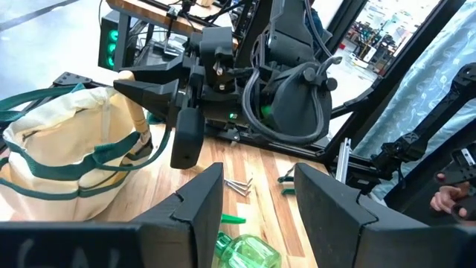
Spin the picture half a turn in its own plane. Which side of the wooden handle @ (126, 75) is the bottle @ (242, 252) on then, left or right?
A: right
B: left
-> B
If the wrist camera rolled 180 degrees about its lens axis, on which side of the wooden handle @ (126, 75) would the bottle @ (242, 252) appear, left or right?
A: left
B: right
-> A
